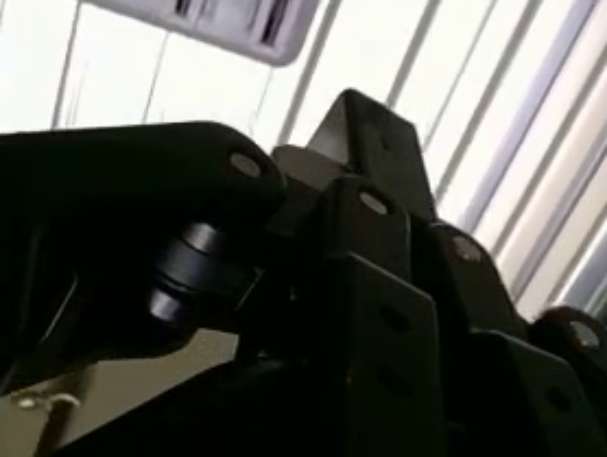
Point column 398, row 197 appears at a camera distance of 0.130 m.
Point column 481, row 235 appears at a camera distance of 0.423 m.
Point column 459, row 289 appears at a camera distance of 0.111 m.
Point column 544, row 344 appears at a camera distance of 0.114 m.
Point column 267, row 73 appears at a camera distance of 0.378 m.
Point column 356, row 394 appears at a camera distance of 0.078 m.
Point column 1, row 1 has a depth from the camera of 0.364 m.
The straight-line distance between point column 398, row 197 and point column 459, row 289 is 0.023 m.
